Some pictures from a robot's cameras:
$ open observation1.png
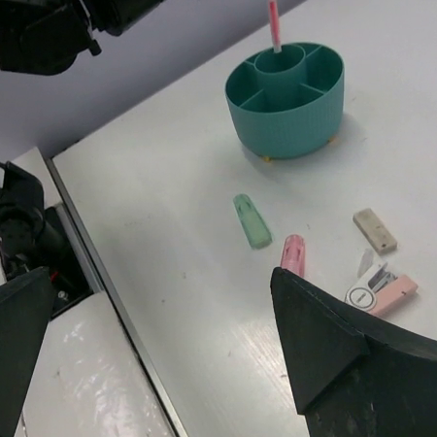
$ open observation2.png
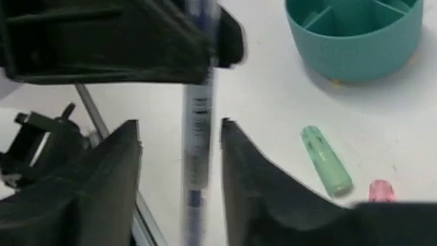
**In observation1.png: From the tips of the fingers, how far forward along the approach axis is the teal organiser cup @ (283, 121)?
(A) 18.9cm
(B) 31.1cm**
(B) 31.1cm

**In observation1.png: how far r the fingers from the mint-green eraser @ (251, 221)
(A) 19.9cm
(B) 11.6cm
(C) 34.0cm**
(C) 34.0cm

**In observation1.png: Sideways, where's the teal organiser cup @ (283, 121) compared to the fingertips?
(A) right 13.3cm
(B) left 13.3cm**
(A) right 13.3cm

